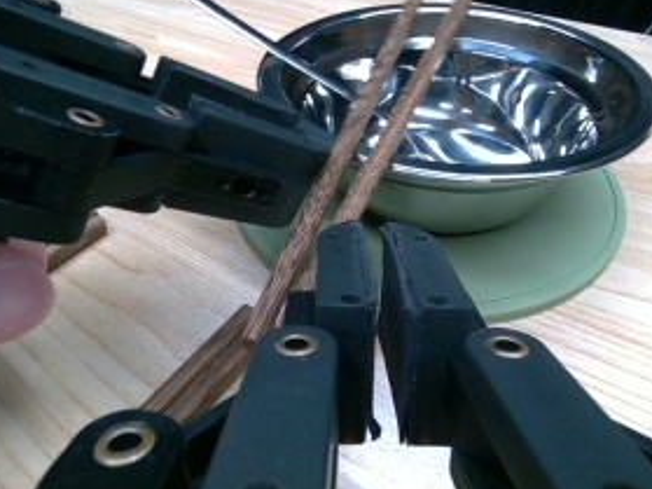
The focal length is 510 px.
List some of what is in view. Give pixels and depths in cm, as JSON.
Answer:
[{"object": "chopsticks", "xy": [351, 146], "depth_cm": 12.2}]

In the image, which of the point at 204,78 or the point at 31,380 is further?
the point at 31,380

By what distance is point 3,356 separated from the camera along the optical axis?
0.518 feet

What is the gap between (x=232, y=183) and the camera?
0.114m

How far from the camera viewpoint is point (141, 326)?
0.165 m

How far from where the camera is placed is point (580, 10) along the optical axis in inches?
69.34

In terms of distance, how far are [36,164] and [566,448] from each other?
0.079 meters

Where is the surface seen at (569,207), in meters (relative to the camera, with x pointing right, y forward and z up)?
(0.094, 0.196, 0.015)

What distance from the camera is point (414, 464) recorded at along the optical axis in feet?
0.427

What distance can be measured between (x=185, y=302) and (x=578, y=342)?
0.418 feet

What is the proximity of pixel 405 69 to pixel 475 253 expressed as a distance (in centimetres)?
9.7

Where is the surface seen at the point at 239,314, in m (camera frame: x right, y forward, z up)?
(-0.027, 0.159, -0.022)

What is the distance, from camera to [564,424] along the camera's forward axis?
51 mm

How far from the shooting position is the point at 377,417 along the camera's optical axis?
140 mm

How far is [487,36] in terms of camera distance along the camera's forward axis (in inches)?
8.83

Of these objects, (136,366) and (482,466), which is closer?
(482,466)

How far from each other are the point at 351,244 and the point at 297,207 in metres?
0.047

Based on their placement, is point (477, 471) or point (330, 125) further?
point (330, 125)
